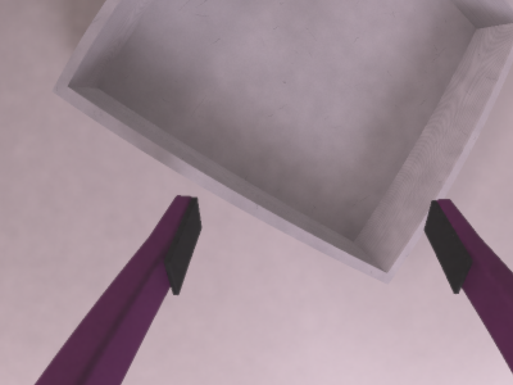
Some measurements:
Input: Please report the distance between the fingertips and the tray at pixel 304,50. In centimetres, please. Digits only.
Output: 9.7
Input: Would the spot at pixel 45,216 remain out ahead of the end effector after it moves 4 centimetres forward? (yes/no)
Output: no
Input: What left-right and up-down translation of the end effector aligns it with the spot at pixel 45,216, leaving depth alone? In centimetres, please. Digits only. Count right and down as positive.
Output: (-15.0, +2.9)
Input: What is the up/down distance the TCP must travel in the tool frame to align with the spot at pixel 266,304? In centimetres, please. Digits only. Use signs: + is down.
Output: +10.1
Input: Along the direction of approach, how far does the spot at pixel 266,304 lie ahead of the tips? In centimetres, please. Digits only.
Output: 4.2
